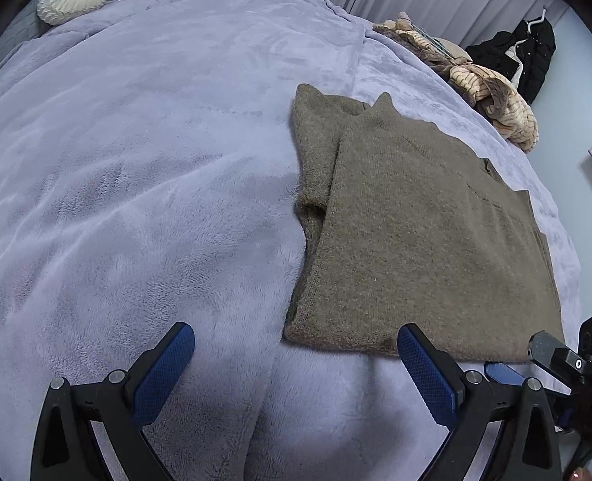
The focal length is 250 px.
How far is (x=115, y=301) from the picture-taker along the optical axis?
0.094m

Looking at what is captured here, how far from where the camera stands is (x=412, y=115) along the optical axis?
0.288m

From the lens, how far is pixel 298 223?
0.496 feet

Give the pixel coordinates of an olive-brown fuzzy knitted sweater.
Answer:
(420,229)

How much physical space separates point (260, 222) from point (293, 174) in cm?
4.4

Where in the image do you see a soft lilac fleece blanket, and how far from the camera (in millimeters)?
(142, 189), 133 millimeters

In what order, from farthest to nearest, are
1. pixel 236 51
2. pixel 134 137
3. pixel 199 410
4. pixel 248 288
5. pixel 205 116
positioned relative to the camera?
pixel 236 51 → pixel 205 116 → pixel 134 137 → pixel 248 288 → pixel 199 410

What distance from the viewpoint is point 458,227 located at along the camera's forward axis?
192 mm

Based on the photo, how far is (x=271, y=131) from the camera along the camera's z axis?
196mm

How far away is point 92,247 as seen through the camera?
0.325 feet

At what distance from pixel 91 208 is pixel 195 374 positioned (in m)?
0.117

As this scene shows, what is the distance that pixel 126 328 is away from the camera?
9.2 cm

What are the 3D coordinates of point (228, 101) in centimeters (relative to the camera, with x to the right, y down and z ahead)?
(-6.3, -13.1, 19.8)

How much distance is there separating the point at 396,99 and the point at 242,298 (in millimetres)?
344

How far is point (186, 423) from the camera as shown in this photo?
81 millimetres

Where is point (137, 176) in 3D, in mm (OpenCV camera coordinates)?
(-104, -43, 135)

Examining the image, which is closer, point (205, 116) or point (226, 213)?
point (226, 213)

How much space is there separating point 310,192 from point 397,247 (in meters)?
0.071
